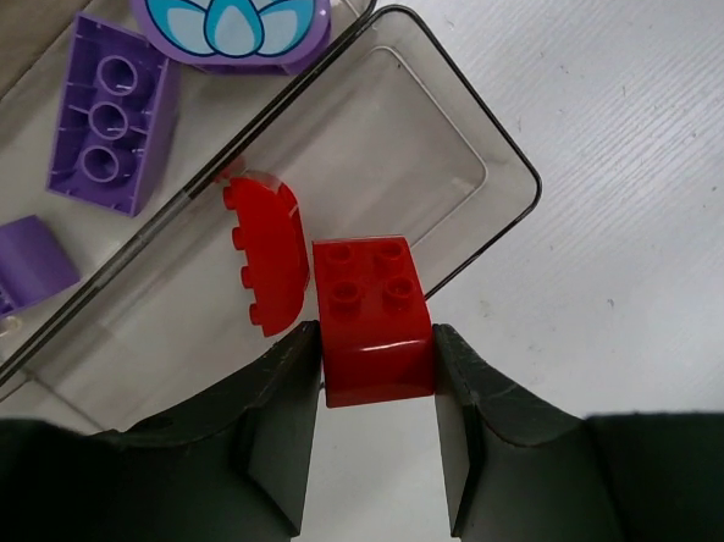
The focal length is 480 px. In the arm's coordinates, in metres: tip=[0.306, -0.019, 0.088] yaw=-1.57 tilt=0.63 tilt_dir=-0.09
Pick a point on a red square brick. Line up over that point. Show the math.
Red square brick: at (370, 297)
Going straight down, the gripper lands at: (375, 333)
Gap right in the picture ≈ -0.001 m
Gap up in the picture ≈ 0.014 m
Picture right, in the arm's axes = (cos(yaw), sin(yaw)) = (cos(-1.57), sin(-1.57)) = (0.001, -1.000)
Picture up, in the arm's axes = (-sin(yaw), cos(yaw)) = (1.000, 0.001)
Move = gap right × picture right + gap up × picture up = -0.001 × (0.001, -1.000) + 0.014 × (1.000, 0.001) = (0.014, 0.001) m
New position = tip + move = (0.306, -0.019) + (0.014, 0.001) = (0.320, -0.018) m
Length of the move = √(0.014² + 0.001²) = 0.014 m
Lined up before moving (within 0.02 m)? 0.014 < 0.02, so yes
